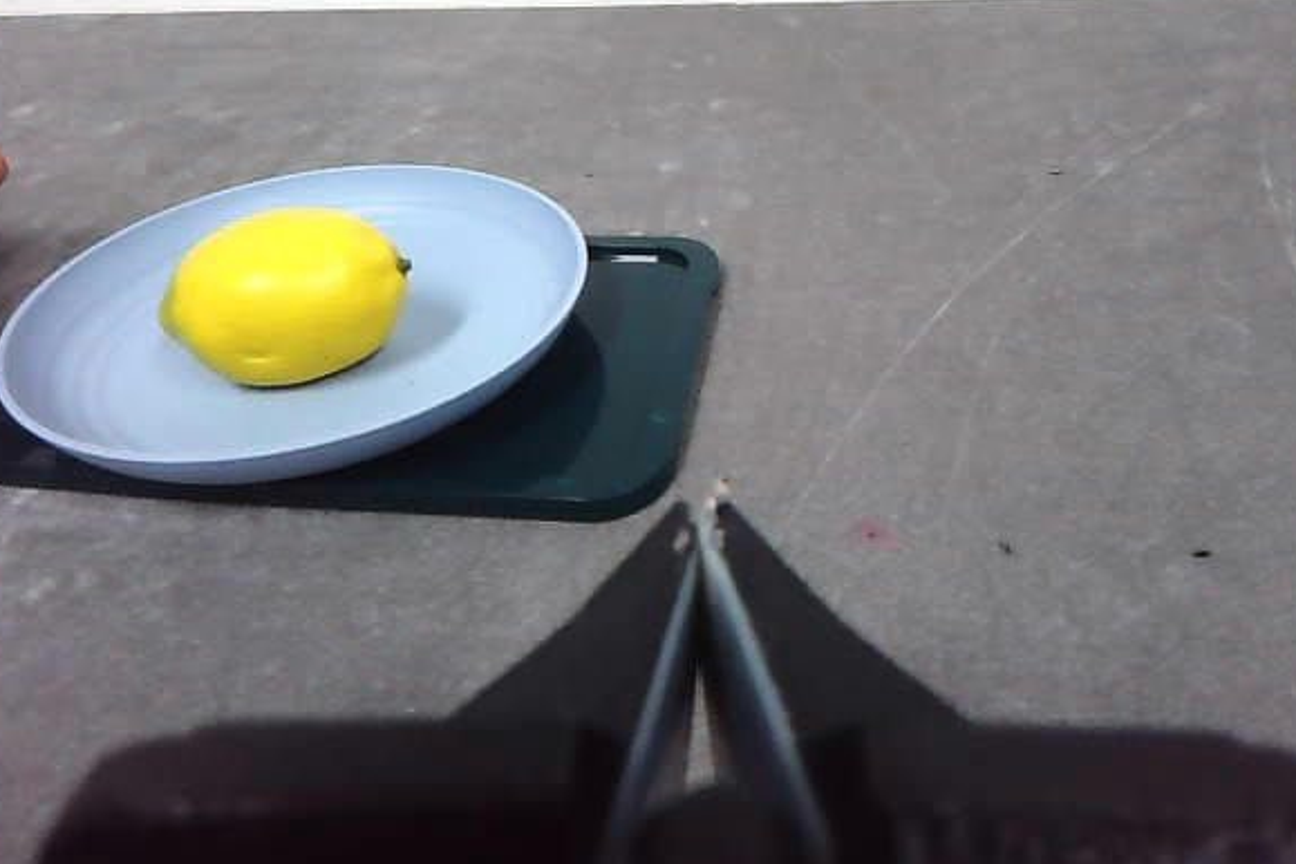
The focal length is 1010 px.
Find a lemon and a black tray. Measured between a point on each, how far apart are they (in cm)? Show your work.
Lemon: at (287, 296), depth ≈ 32.0 cm
Black tray: at (580, 442), depth ≈ 32.6 cm
Offset across the image ≈ 10.3 cm
Depth offset = 32.6 − 32.0 = 0.6 cm
Total distance = √(offset across the image² + depth offset²) = √(10.3² + 0.6²) = 10.3 cm
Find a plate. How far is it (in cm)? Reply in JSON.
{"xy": [88, 370], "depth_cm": 35.1}
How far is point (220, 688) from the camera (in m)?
0.259
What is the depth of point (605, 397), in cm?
34.7
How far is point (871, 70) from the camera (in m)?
0.614
